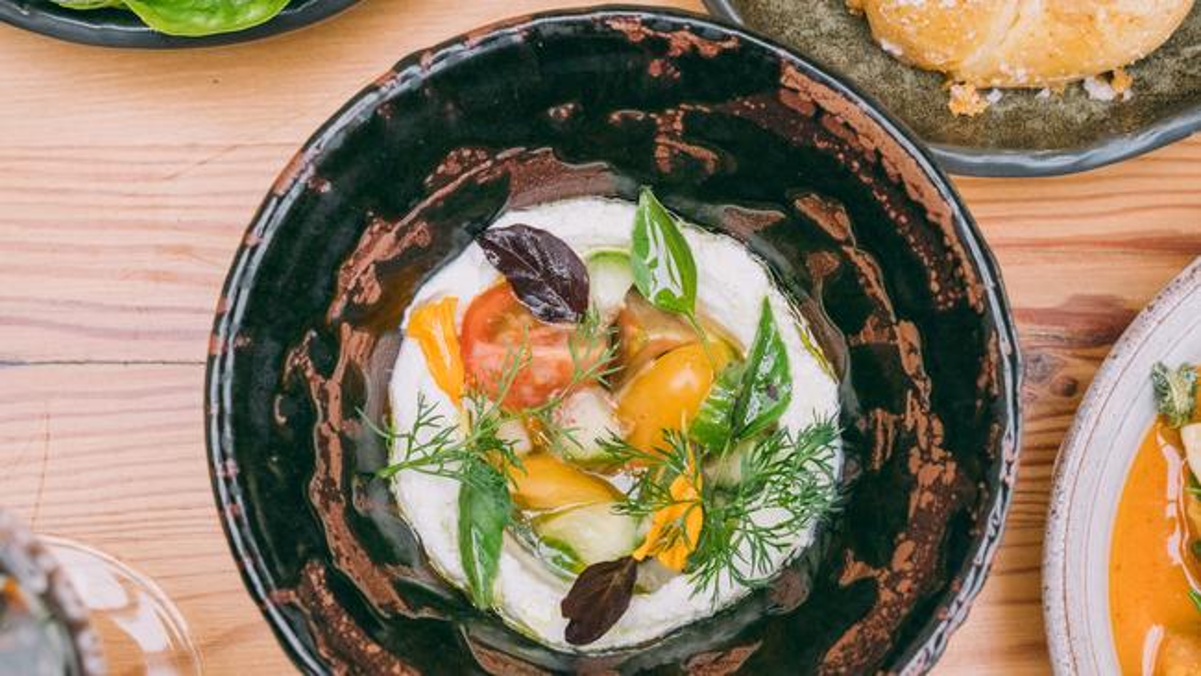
1. Would you say the white creamy sauce sits under 0.2 m away from the camera? Reply YES or NO.
NO.
2. What's the distance from my viewpoint to the yellow tomato slice at pixel (669, 394), in m?
0.467
3. Less than 0.2 m from the camera: is that where the diced cucumber at pixel (590, 532) is? Reply YES or NO.
NO.
4. what depth is the red tomato slice at pixel (505, 346) at
Answer in m.
0.477
5. The red tomato slice at pixel (505, 346) is how far from the white creamy sauce at pixel (715, 301), in m?
0.057
6. Give me the depth of the spot at pixel (579, 351). Answer in m.
0.476
7. Is the spot at pixel (335, 551) less than 0.3 m away from where the picture was taken? Reply YES or NO.
NO.
